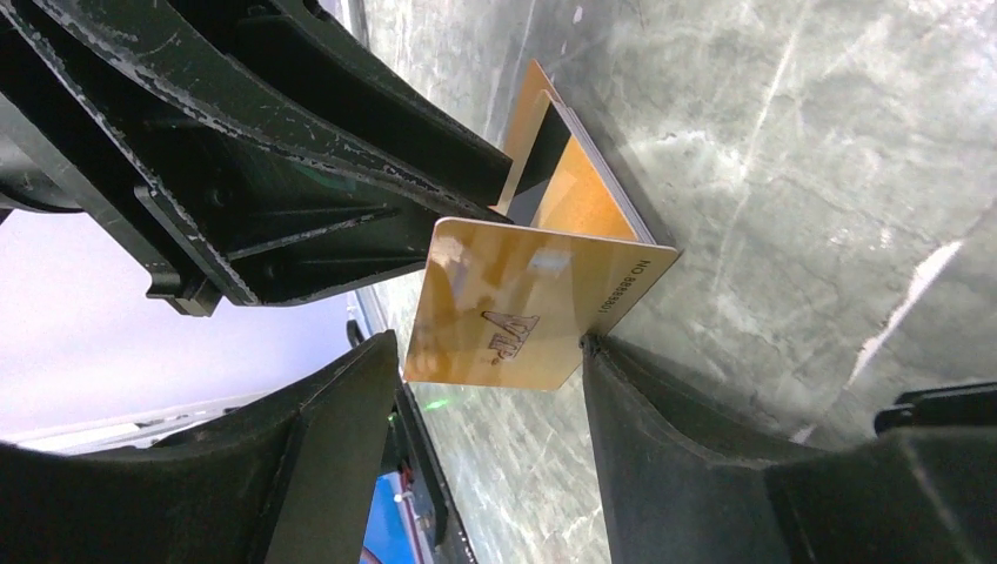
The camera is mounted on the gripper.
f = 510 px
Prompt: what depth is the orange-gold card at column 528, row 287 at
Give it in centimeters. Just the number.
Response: 12.5

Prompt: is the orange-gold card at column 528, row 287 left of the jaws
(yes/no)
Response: No.

